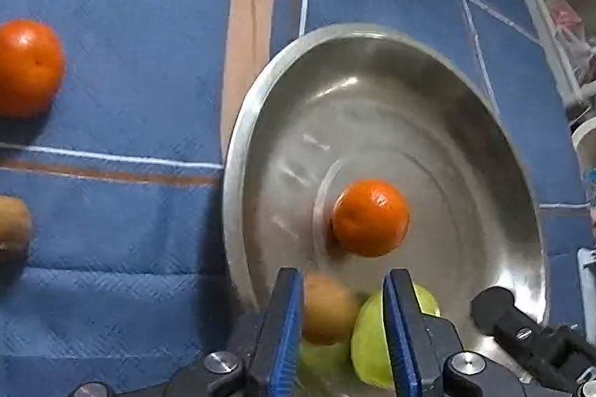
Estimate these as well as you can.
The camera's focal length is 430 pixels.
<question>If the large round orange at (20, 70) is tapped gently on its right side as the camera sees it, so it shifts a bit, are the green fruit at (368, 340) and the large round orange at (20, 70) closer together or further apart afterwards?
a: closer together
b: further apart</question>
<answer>b</answer>
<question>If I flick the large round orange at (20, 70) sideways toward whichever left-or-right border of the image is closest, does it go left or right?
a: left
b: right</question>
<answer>a</answer>
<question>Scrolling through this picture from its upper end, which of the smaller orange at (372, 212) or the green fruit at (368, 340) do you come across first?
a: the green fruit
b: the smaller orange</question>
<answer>b</answer>
